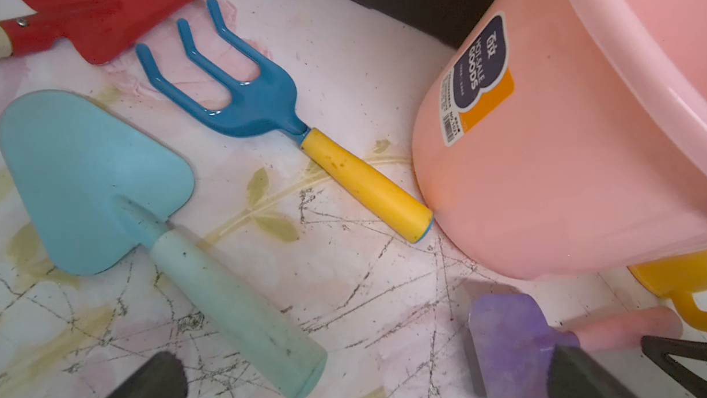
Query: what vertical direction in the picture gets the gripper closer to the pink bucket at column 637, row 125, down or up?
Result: Up
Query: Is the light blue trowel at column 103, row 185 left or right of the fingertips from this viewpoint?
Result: Left
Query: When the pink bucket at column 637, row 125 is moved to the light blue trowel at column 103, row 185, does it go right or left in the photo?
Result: Left
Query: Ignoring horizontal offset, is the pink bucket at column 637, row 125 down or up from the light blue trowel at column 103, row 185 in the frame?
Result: Up
